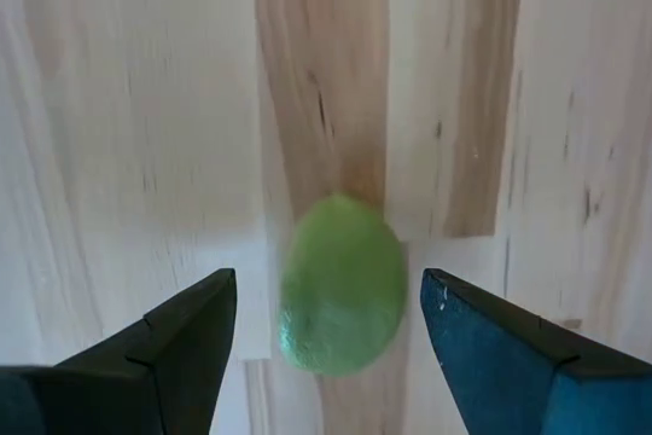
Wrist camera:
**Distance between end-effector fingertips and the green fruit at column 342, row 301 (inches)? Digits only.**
0.3

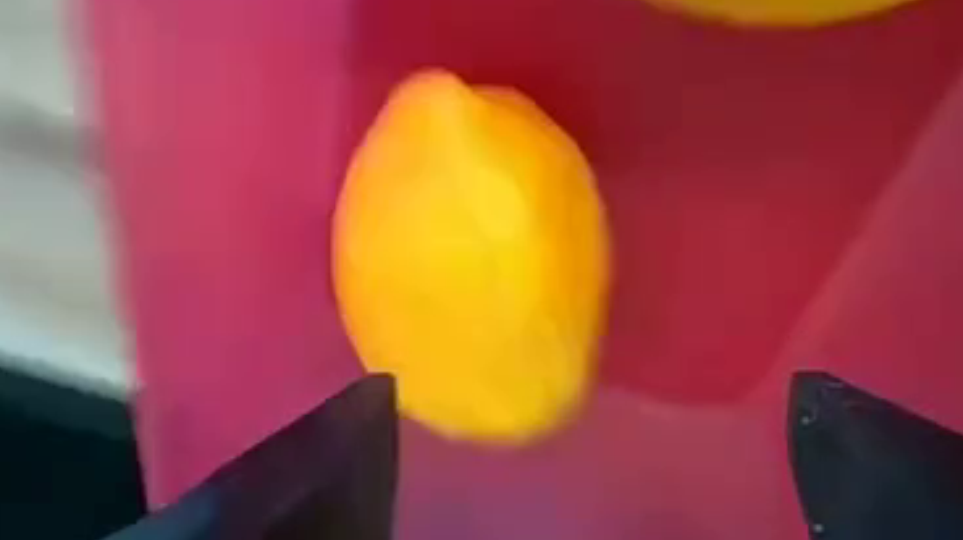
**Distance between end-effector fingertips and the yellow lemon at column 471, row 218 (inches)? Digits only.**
1.4

